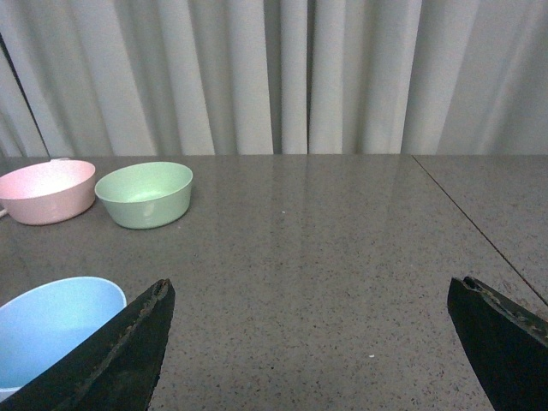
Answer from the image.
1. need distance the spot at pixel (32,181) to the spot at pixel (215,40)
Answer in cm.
35.5
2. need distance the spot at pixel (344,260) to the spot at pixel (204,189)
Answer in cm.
25.0
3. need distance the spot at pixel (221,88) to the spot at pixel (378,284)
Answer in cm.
44.6
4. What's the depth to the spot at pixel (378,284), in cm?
32.8
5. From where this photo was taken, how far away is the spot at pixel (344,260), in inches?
14.2
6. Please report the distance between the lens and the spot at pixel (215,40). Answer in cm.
56.6
